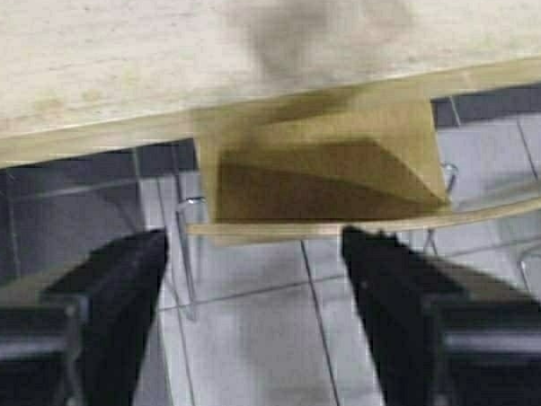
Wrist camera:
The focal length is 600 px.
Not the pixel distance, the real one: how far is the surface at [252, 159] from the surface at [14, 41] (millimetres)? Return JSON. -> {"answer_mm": 379}
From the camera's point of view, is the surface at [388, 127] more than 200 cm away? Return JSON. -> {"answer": false}
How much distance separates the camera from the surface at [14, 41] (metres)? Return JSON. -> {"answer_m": 0.590}
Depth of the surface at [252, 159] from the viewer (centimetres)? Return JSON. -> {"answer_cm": 87.9}
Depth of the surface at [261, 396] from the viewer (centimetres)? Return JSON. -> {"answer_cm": 117.6}
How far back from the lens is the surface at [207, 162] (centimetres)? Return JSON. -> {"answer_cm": 87.3}
